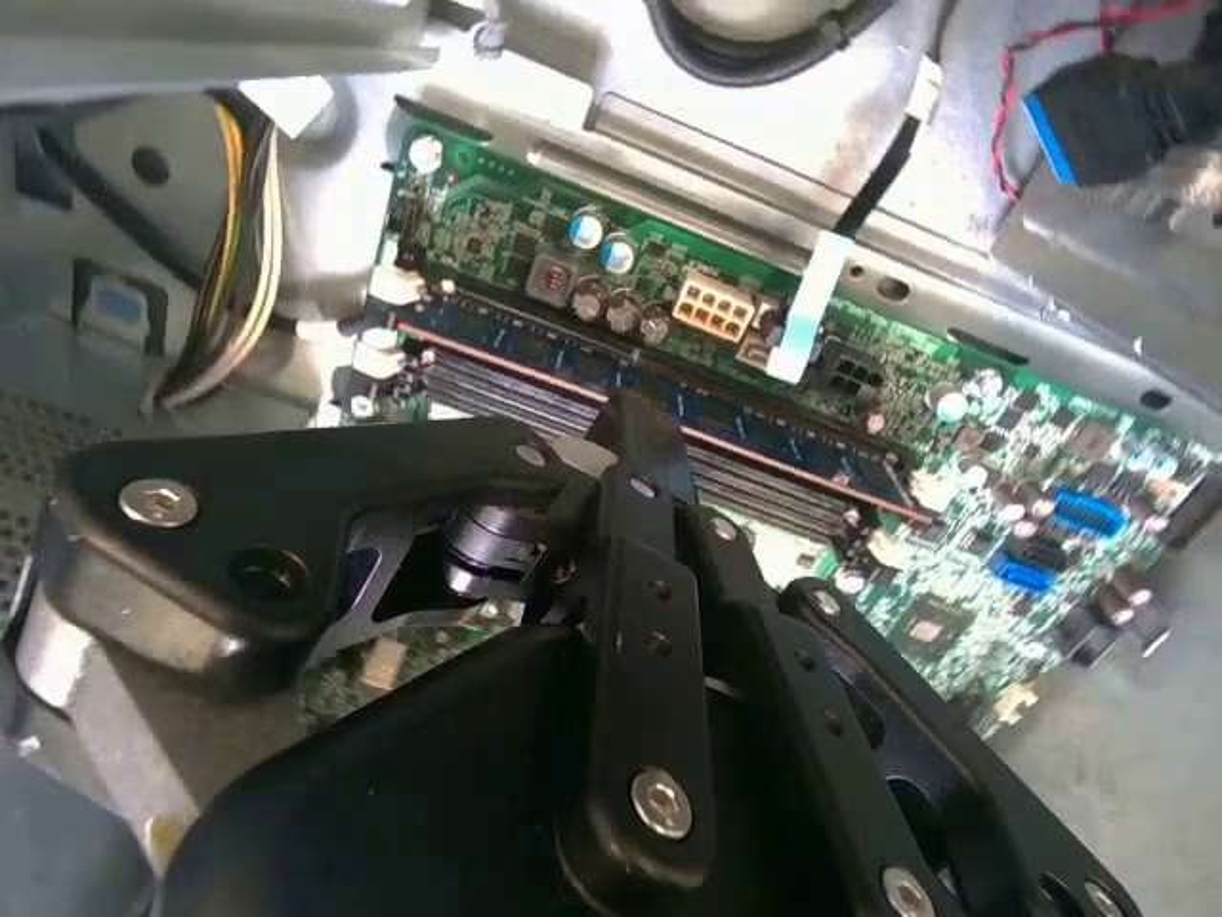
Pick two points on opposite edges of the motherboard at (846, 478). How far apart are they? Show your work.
True span ≈ 23.1 cm
Edges: (438, 294), (1167, 623)
Apparent span = √((1167 - 438)² + (623 - 294)²) = 800 px
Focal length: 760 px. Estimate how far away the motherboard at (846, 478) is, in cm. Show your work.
Depth = focal length × true span / apparent span = 760 × 23.1 / 800 = 21.9 cm
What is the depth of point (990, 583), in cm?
23.5
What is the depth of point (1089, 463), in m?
0.212
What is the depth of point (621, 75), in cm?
18.6
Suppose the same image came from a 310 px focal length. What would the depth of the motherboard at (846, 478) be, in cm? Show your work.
Depth = focal length × true span / apparent span = 310 × 23.1 / 800 = 9.0 cm
